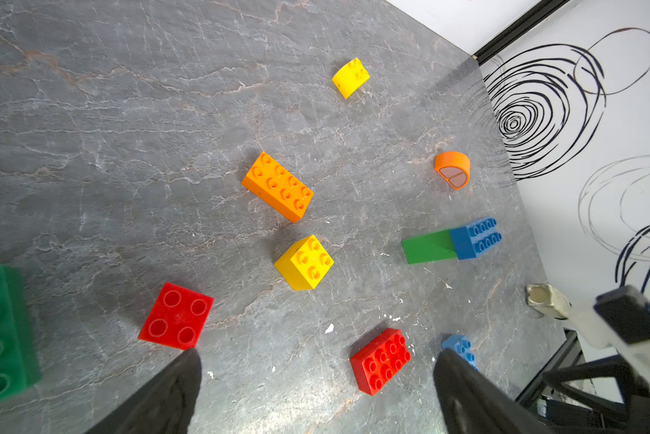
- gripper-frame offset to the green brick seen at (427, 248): 5 inches right, 3 inches down, 8 inches forward
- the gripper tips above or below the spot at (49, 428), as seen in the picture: above
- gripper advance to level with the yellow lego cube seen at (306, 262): 4 inches
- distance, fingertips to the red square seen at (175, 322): 4 inches
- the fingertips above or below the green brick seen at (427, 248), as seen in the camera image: below
